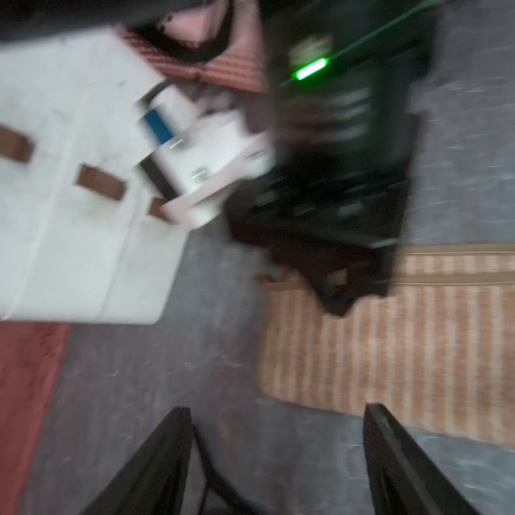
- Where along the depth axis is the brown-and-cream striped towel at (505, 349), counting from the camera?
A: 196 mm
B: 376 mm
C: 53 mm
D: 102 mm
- A
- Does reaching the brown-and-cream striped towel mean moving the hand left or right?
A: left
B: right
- B
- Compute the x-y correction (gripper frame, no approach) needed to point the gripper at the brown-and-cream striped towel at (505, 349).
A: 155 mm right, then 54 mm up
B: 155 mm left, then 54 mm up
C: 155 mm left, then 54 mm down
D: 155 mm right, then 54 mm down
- D
